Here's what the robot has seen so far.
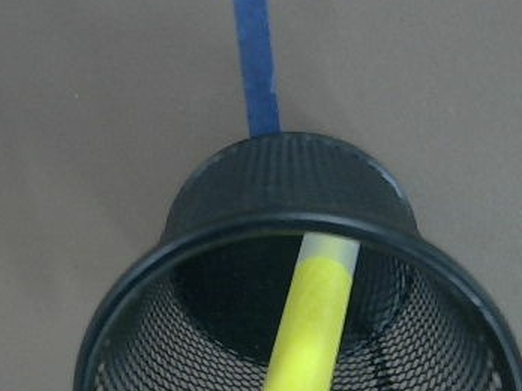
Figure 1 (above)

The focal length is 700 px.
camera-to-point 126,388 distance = 17.4 cm
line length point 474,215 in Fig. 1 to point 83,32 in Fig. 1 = 13.5 cm
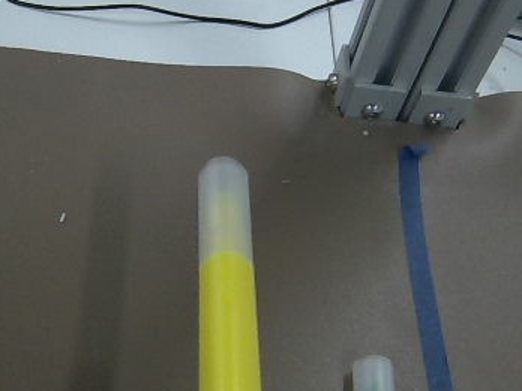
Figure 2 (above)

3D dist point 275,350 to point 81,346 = 7.7 cm
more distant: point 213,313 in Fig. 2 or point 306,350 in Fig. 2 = point 306,350 in Fig. 2
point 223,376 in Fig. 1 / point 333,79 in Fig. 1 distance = 9.9 cm
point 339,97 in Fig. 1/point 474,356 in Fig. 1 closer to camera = point 474,356 in Fig. 1
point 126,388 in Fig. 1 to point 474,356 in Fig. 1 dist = 8.5 cm
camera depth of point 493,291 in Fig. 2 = 32.0 cm
